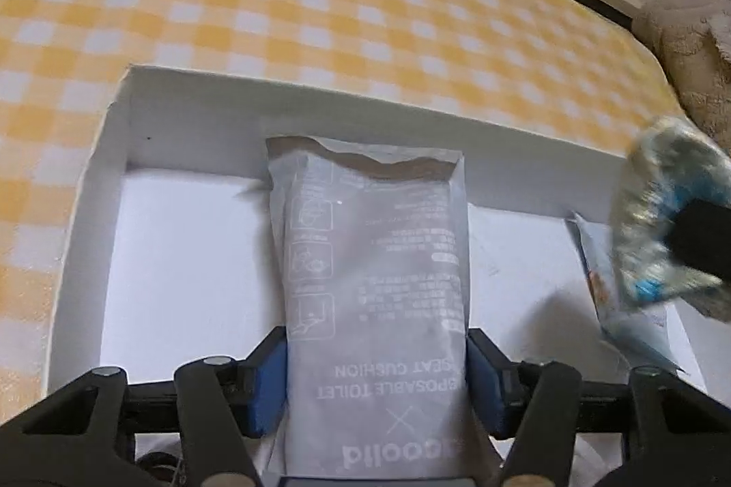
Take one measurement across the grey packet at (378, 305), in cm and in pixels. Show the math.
Physical span ≈ 5.7 cm
Opposite edges: (284, 311), (470, 301)
Apparent span = sqrt((470 - 284)^2 + (311 - 301)^2) = 186 px
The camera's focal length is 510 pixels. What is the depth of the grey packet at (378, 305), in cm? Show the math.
Distance = focal length * physical span / apparent span = 510 * 5.7 / 186 = 15.6 cm
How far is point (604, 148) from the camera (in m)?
0.352
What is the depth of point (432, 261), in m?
0.157
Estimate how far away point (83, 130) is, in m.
0.193
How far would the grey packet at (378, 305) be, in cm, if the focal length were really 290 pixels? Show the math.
Distance = focal length * physical span / apparent span = 290 * 5.7 / 186 = 8.9 cm
